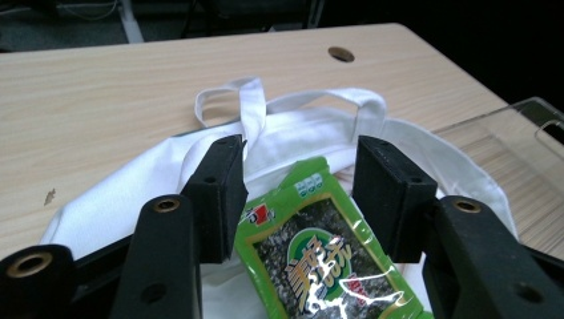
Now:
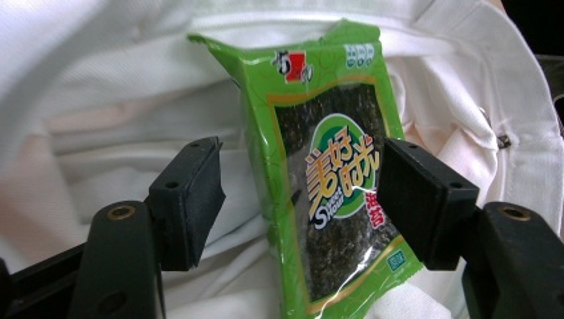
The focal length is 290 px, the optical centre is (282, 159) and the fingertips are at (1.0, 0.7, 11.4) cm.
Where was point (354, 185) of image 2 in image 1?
[334, 276]
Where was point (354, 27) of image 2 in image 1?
[304, 165]
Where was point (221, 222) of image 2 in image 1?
out of view
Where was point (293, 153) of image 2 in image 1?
[275, 268]
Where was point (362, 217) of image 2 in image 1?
[347, 300]
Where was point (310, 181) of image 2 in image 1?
[294, 283]
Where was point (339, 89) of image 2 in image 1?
[301, 213]
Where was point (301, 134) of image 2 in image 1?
[279, 253]
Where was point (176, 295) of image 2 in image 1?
out of view
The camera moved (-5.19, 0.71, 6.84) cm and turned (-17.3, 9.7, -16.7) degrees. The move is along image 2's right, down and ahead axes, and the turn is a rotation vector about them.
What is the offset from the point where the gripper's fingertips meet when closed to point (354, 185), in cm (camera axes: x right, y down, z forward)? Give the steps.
In image 1: (334, 276)
Lens distortion: small
Corrected for the turn = (334, 276) rotated by (17.3, -9.7, 16.7) degrees = (262, 185)
Disparity in x = 262 - 354 = -92 px
Pixels from centre = 262 - 282 = -20 px
Depth = (focal length * move right - pixels from centre * move ahead) / disparity = (290 * (-5.19) - (-20) * 6.84) / (-92) = (-1505.1 - (-136.8)) / (-92) = -1368.3 / (-92) = 14.9 cm
Right of the camera = (x - centre x) * depth / focal length = (354 - 282) * 14.9 / 290 = 3.7 cm
Down from the camera = (y - centre y) * depth / focal length = (185 - 159) * 14.9 / 290 = 1.3 cm
From the fingertips = (right, down, depth) - fingertips = (3.7, 1.3, 14.9) - (1.0, 0.7, 11.4) = (2.7, 0.6, 3.5) cm
Would the fingertips close on that exact spot? no
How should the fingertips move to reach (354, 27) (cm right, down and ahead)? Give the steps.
In image 1: (304, 165)
Lens distortion: small
Corrected for the turn = (304, 165) rotated by (17.3, -9.7, 16.7) degrees = (265, 75)
Disparity in x = 265 - 354 = -89 px
Pixels from centre = 265 - 282 = -17 px
Depth = (focal length * move right - pixels from centre * move ahead) / disparity = (290 * (-5.19) - (-17) * 6.84) / (-89) = (-1505.1 - (-116.28)) / (-89) = -1388.82 / (-89) = 15.6 cm
Right of the camera = (x - centre x) * depth / focal length = (354 - 282) * 15.6 / 290 = 3.9 cm
Down from the camera = (y - centre y) * depth / focal length = (27 - 159) * 15.6 / 290 = -7.1 cm
From the fingertips = (right, down, depth) - fingertips = (3.9, -7.1, 15.6) - (1.0, 0.7, 11.4) = (2.9, -7.8, 4.2) cm
Would the fingertips close on that exact spot? no
